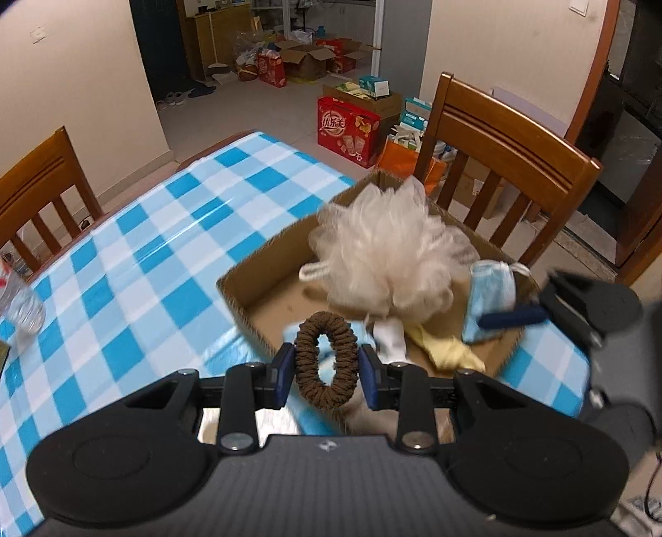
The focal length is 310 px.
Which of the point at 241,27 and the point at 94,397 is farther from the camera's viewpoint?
the point at 241,27

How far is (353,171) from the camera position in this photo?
1.744 meters

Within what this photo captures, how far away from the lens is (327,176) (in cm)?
49.9

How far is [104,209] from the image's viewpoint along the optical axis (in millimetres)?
1614

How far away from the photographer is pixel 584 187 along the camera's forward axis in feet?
1.335

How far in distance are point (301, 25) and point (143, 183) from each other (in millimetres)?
3253

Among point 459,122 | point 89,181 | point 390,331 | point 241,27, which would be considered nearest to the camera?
point 390,331

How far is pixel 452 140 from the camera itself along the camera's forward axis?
600mm

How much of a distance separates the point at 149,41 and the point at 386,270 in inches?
153.03

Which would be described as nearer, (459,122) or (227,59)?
(459,122)

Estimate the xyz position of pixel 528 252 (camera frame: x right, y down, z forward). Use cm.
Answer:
(43.1, -5.5, 55.7)

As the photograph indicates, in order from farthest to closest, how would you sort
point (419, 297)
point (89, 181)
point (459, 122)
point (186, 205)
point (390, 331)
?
point (89, 181) → point (459, 122) → point (186, 205) → point (390, 331) → point (419, 297)

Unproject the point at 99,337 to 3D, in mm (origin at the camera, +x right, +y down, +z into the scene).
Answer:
(-307, 80, 325)

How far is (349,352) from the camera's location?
0.151 m

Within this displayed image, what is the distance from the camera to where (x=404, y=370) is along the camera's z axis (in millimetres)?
104

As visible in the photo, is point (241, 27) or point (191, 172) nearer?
point (191, 172)

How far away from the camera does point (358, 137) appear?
1.630m

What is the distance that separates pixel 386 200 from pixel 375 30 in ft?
6.927

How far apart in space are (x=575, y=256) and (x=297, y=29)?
4.047m

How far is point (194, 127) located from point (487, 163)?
233.3cm

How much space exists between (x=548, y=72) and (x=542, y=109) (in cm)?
20.8

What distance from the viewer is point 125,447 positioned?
4.8 cm

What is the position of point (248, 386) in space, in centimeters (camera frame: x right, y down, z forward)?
(-2.5, 3.4, 9.2)
